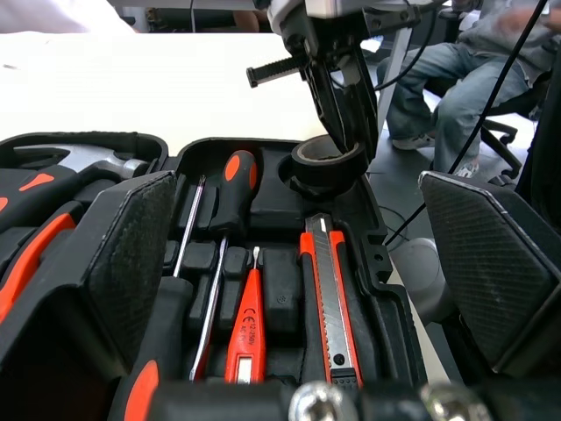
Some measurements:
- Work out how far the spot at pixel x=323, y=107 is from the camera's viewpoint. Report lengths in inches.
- 10.0in
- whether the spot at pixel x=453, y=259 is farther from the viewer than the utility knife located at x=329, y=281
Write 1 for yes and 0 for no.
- 0
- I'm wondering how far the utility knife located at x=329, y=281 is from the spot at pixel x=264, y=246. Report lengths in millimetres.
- 50mm
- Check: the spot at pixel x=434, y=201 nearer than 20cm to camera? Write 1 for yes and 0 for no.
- 1
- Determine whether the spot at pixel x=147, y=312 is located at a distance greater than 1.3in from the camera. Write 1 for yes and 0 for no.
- 1
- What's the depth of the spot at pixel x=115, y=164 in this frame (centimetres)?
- 26.6cm
